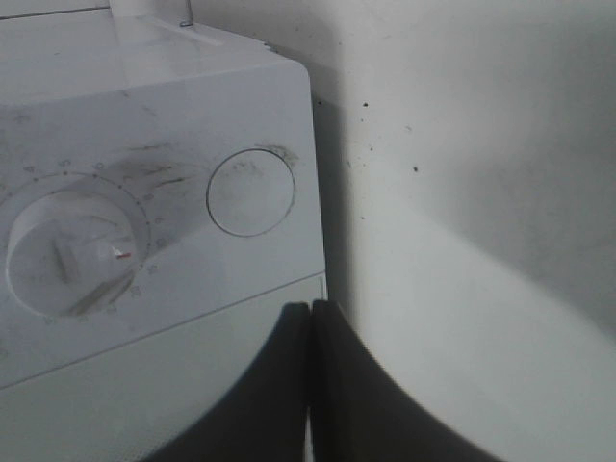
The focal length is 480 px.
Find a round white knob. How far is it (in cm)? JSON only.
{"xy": [73, 259], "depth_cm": 14.6}
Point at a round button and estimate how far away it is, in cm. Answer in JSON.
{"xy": [251, 190], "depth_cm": 18.1}
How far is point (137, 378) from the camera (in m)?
0.191
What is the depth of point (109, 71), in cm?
17.8
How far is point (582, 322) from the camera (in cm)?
11.3
